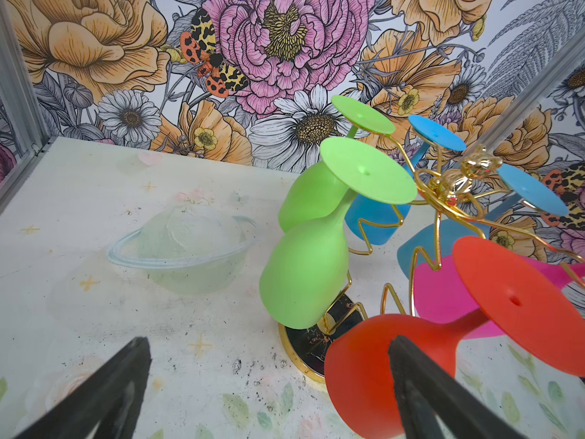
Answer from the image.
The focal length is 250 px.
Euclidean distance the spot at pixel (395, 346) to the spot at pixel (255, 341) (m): 0.323
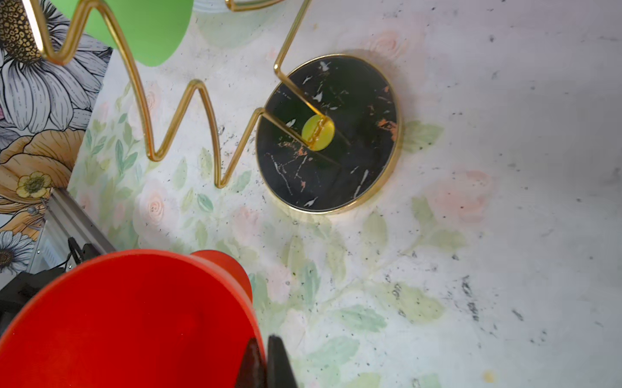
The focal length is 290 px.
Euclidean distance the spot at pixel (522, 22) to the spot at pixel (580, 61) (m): 0.049
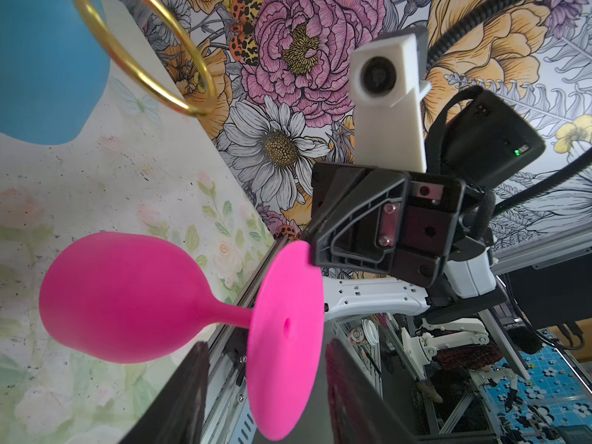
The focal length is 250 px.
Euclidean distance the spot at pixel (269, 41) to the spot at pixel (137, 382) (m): 0.694
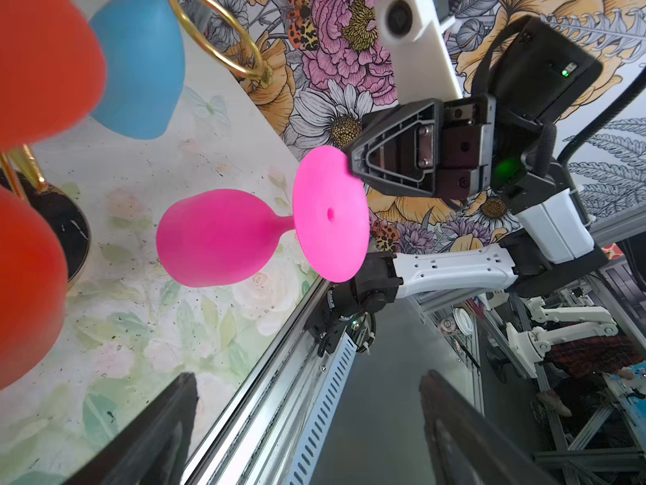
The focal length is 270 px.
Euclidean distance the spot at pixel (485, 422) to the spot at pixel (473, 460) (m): 0.011
